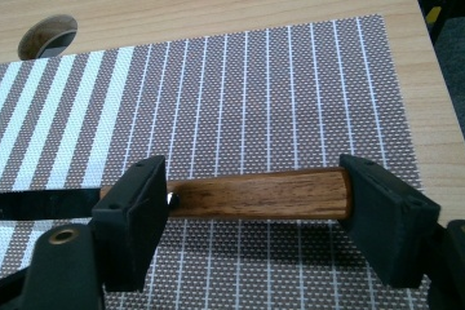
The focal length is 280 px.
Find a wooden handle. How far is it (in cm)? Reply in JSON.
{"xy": [302, 194], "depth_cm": 8.6}
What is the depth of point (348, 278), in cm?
10.9
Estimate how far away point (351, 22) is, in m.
0.161
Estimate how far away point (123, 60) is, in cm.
18.5
